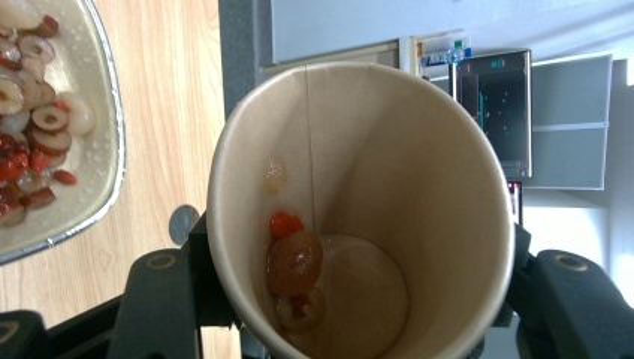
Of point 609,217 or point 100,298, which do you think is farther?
point 609,217

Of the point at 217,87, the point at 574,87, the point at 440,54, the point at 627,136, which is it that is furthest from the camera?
the point at 627,136

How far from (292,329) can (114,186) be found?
0.433 ft

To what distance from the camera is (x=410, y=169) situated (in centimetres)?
10.9

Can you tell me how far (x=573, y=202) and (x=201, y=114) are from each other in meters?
2.639

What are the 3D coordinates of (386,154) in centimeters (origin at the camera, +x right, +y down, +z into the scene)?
(2.5, -0.9, 11.5)

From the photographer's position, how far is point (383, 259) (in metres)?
0.138

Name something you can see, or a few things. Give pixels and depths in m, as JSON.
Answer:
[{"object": "bowl", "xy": [96, 186], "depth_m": 0.174}]

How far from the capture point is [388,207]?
0.422ft

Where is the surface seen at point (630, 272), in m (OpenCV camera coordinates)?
(2.095, 0.617, 2.149)

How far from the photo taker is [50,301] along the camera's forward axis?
0.259 meters

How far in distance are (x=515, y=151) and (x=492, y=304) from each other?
5.894 ft

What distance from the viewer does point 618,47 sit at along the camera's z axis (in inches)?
59.78

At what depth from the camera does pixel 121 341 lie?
0.161ft

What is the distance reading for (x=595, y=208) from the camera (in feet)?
7.113

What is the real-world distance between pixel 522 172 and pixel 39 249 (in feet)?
6.018

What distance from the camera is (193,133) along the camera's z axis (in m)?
0.404
